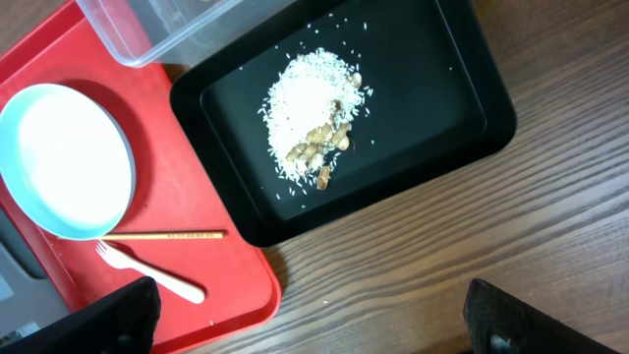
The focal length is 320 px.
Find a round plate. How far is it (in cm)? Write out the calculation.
Location: (66, 158)
Edge pixels: (67, 88), (67, 237)
Size in the image = 237 − 88 = 149 px
True size ≈ 18.2 cm
Distance from the camera = focal length × true size / size in the image = 320 × 18.2 / 149 = 39.1 cm
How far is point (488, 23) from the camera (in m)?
0.274
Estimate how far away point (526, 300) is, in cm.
32.0
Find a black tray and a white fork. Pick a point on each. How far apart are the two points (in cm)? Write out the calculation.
Black tray: pixel (439, 123), depth ≈ 29.8 cm
White fork: pixel (119, 260), depth ≈ 40.5 cm
Difference across the image ≈ 39.8 cm
Depth difference = 40.5 − 29.8 = 10.7 cm
Straight-line distance = √(difference across the image² + depth difference²) = √(39.8² + 10.7²) = 41.2 cm
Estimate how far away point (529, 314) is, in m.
0.070
